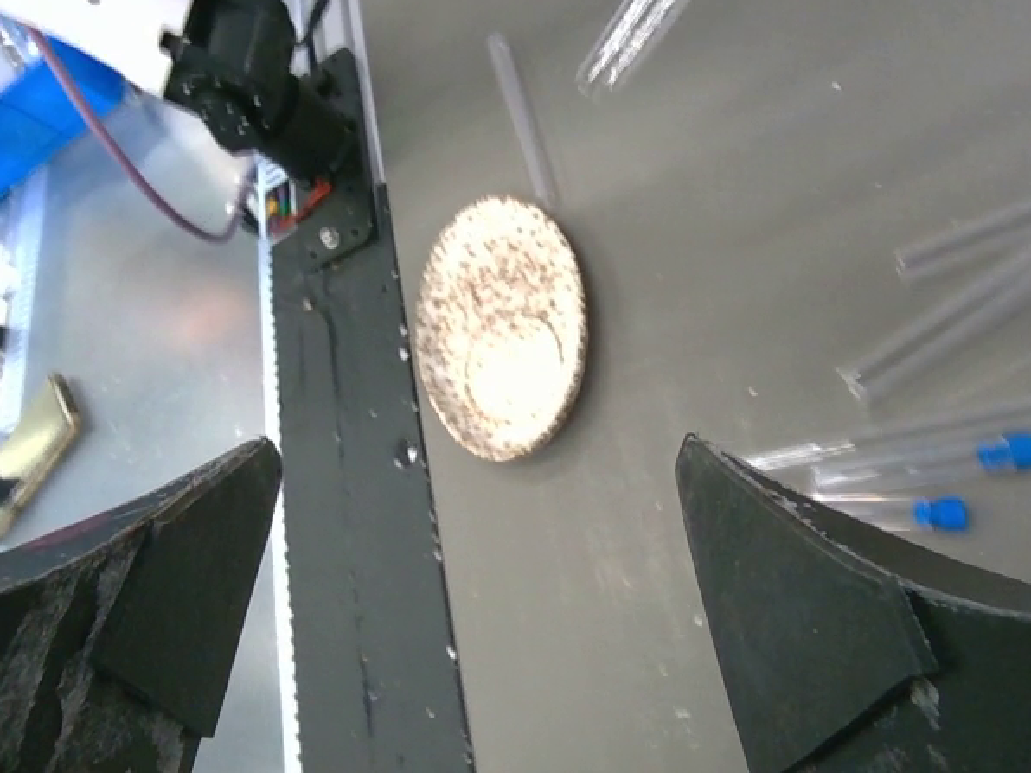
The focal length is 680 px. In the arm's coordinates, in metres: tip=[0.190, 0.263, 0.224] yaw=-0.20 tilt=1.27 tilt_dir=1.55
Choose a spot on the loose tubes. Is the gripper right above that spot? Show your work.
Loose tubes: pixel (962, 298)
Going straight down, the gripper lands at: (696, 540)
Error right in the picture ≈ 0.128 m
Error up in the picture ≈ 0.097 m
Picture right, in the arm's axes = (cos(yaw), sin(yaw)) = (cos(-0.20), sin(-0.20)) = (0.980, -0.199)
Picture up, in the arm's axes = (-sin(yaw), cos(yaw)) = (0.199, 0.980)
Move = error right · picture right + error up · picture up = 0.128 · (0.980, -0.199) + 0.097 · (0.199, 0.980) = (0.145, 0.070) m
New position = tip + move = (0.190, 0.263) + (0.145, 0.070) = (0.335, 0.333) m
Length of the move = √(0.145² + 0.070²) = 0.161 m
Lined up (within 0.02 m)? 0.161 ≥ 0.02, so no
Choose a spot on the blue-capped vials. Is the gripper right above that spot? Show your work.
Blue-capped vials: pixel (979, 453)
Going straight down, the gripper lands at: (696, 540)
Error right in the picture ≈ 0.120 m
Error up in the picture ≈ 0.027 m
Picture right, in the arm's axes = (cos(yaw), sin(yaw)) = (cos(-0.20), sin(-0.20)) = (0.980, -0.199)
Picture up, in the arm's axes = (-sin(yaw), cos(yaw)) = (0.199, 0.980)
Move = error right · picture right + error up · picture up = 0.120 · (0.980, -0.199) + 0.027 · (0.199, 0.980) = (0.123, 0.003) m
New position = tip + move = (0.190, 0.263) + (0.123, 0.003) = (0.313, 0.266) m
Length of the move = √(0.123² + 0.003²) = 0.123 m
Lined up (within 0.02 m)? 0.123 ≥ 0.02, so no
